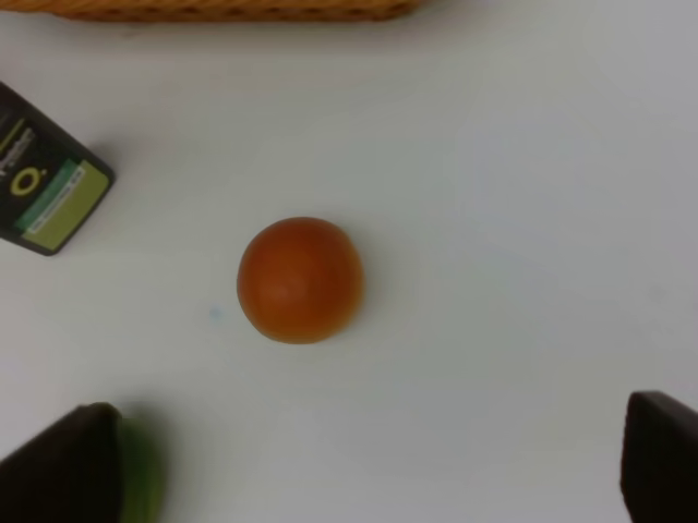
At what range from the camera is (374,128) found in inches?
15.08

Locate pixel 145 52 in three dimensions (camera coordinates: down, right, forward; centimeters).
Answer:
(-13.1, -12.4, 40.7)

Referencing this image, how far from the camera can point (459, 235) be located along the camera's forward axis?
0.365 meters

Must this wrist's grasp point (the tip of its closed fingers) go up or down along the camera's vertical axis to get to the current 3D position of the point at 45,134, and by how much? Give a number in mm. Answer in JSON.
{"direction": "up", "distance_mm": 94}

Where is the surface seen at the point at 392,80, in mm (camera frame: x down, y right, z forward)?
(-110, 26, 389)

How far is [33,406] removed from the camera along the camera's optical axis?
0.368 meters

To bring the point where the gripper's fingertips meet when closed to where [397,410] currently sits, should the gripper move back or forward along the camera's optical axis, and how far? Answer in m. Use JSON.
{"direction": "forward", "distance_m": 0.229}

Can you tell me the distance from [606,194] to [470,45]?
117 mm

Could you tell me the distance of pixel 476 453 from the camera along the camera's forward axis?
13.41 inches

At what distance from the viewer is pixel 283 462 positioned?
0.349 m

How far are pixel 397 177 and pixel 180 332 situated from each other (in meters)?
0.151

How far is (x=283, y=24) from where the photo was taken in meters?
0.403

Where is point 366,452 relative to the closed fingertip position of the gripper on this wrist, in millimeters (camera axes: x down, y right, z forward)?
(67, 6, 226)

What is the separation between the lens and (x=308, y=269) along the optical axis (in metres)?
0.315

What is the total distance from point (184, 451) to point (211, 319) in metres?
0.072

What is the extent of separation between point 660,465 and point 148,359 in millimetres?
307

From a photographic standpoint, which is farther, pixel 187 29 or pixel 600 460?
pixel 187 29

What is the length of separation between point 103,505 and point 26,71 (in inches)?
14.75

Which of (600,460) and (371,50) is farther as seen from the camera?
(371,50)

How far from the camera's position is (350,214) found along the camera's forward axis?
373 mm

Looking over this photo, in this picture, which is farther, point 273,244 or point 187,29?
point 187,29

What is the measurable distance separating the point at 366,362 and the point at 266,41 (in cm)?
20.3

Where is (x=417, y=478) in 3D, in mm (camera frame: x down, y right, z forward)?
(110, 36, 341)

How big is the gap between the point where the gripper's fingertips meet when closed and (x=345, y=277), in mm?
206

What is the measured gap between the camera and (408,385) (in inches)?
13.80
